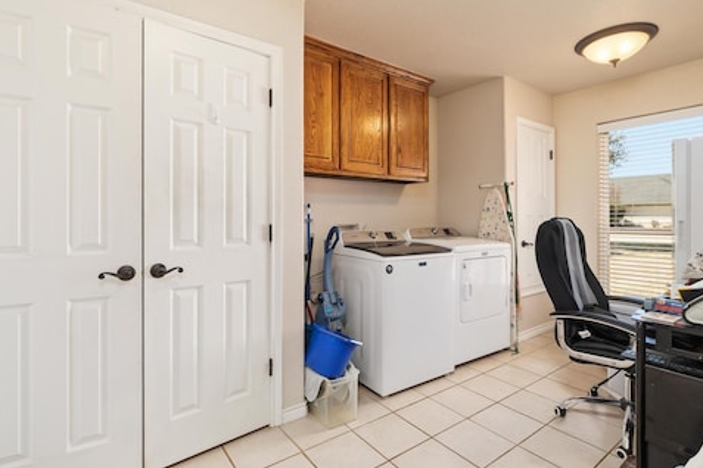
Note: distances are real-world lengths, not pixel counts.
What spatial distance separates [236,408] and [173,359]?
0.46 metres

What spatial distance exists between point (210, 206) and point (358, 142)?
4.72 ft

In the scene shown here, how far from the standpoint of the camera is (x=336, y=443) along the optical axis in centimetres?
196

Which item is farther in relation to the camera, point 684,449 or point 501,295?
point 501,295

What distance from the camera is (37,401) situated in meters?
1.49

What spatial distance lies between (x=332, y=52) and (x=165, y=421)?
8.58ft

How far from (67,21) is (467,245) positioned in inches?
111

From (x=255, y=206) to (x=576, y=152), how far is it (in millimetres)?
3439

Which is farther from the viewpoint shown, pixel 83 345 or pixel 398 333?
pixel 398 333

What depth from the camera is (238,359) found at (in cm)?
195

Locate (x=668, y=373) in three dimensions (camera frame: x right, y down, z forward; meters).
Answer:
(1.24, 0.53, 1.38)

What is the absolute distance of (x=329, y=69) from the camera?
2618mm

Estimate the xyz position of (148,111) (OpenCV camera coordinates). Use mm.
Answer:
(-964, -593, 1600)

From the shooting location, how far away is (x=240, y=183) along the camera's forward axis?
1.90m

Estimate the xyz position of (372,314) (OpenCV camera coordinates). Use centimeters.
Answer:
(14, 53, 242)

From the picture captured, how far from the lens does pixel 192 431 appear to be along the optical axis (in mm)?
1838

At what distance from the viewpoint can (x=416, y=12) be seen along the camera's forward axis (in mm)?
2172

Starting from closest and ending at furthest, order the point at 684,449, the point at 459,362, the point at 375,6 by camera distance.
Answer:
the point at 684,449, the point at 375,6, the point at 459,362

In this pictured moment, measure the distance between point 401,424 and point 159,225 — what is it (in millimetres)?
1748

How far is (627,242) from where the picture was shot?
3363 millimetres

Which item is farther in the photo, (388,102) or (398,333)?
(388,102)

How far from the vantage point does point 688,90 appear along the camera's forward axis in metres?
2.82

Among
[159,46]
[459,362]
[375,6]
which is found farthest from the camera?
[459,362]
